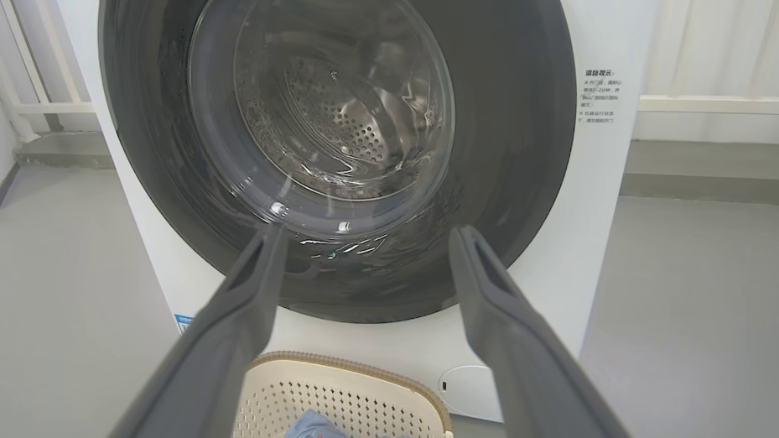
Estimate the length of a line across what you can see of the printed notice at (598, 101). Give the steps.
Physical size ~ 4.5 cm
Edge pixels: (597, 123), (601, 70)
Size in the image = sqrt((601 - 597)**2 + (123 - 70)**2) = 53 px
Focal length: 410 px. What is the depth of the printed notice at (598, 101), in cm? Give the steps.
Depth = focal length * physical size / size in the image = 410 * 4.5 / 53 = 34.8 cm
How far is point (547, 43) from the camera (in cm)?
28.5
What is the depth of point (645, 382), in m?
0.593
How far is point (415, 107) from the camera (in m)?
0.414
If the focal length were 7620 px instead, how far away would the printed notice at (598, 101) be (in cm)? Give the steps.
Depth = focal length * physical size / size in the image = 7620 * 4.5 / 53 = 647.0 cm
